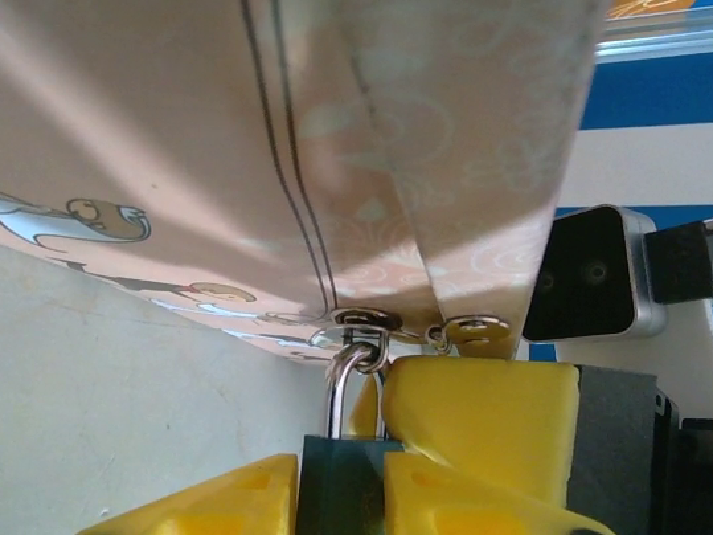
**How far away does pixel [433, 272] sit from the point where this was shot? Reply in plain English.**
Depth: 7.7 centimetres.

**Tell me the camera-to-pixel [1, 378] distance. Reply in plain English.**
Pixel [1, 378] sits about 8.4 centimetres away.

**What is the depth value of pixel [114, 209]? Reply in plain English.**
The depth is 6.7 centimetres.

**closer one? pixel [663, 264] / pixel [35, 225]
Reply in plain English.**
The closer one is pixel [35, 225].

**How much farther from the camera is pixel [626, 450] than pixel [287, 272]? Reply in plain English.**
2.7 centimetres, approximately.

